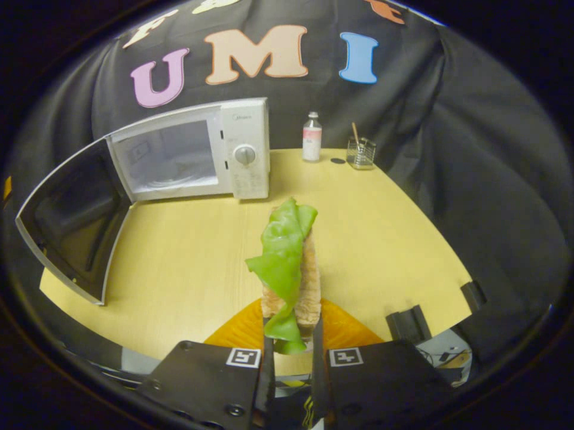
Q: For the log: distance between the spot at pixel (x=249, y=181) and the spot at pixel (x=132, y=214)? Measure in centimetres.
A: Roughly 36.9 centimetres.
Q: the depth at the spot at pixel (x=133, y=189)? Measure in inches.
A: Roughly 16.5 inches.
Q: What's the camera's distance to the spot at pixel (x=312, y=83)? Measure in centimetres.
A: Roughly 54.3 centimetres.
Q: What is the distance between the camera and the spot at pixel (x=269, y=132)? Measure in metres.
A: Roughly 0.682 metres.
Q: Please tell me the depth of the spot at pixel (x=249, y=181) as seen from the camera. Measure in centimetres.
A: Roughly 42.1 centimetres.
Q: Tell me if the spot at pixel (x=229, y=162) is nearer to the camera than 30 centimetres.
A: No.
